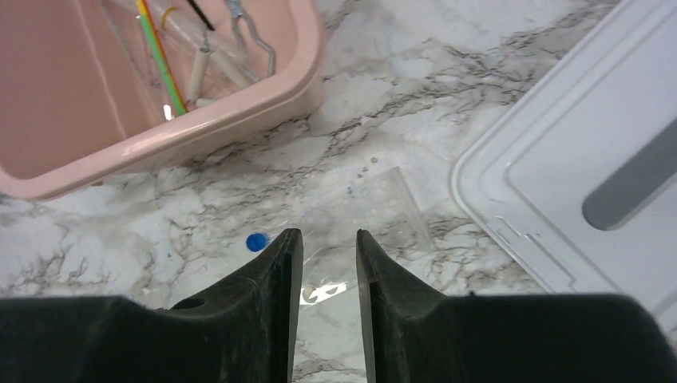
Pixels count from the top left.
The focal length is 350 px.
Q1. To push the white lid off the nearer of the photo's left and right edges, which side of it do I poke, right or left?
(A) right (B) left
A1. B

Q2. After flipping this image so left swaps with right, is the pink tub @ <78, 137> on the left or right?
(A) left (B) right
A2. B

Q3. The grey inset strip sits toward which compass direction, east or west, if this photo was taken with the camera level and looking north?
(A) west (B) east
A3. B

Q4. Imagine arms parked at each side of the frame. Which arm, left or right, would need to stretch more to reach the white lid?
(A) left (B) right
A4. A

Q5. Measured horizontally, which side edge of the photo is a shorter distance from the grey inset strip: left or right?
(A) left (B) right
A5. B

